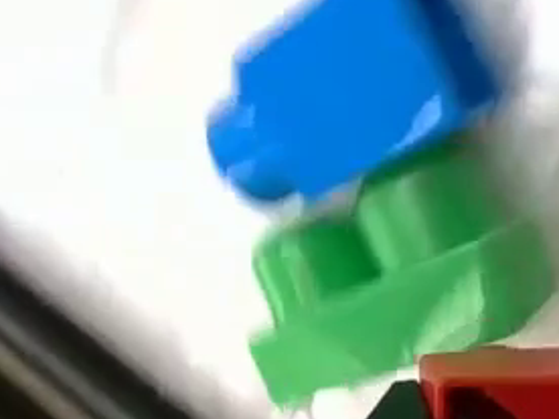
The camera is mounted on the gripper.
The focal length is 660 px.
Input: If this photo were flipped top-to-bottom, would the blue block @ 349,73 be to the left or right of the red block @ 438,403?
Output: left
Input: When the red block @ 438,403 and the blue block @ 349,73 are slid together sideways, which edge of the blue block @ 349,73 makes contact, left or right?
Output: right
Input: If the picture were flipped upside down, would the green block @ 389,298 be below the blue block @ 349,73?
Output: no
